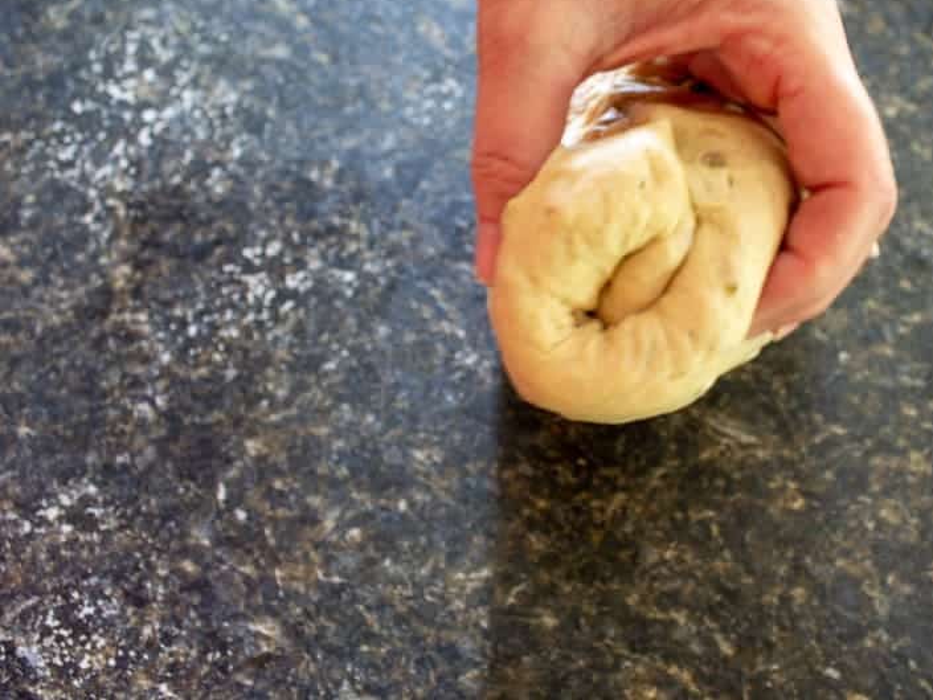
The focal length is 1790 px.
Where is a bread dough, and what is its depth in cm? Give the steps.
Location: (639, 250)
Edges: (568, 417), (708, 94)
Apparent size = sqrt((708 - 568)^2 + (417 - 94)^2) = 352 px
Real size: about 8.5 cm
Depth = focal length * real size / apparent size = 1790 * 8.5 / 352 = 43.2 cm
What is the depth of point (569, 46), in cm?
43.2
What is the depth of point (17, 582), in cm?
45.8
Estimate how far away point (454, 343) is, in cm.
49.9
